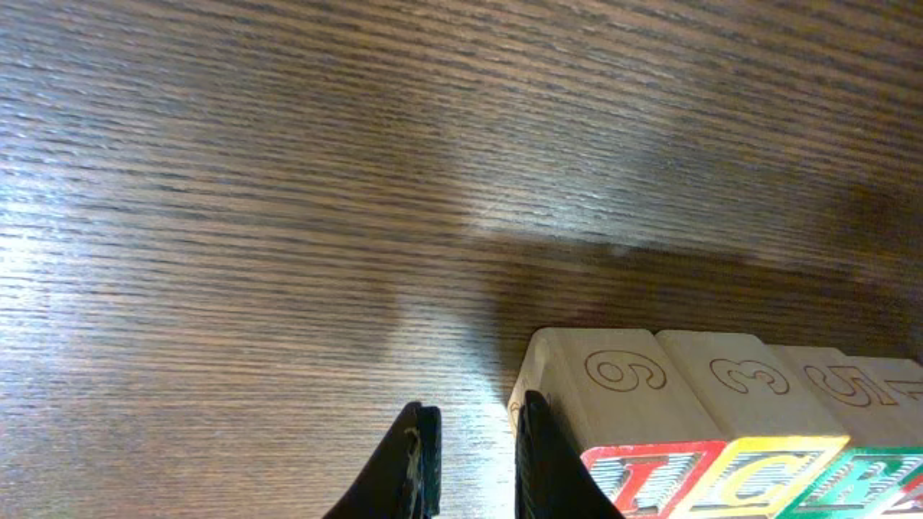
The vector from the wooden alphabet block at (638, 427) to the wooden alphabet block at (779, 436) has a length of one inch.
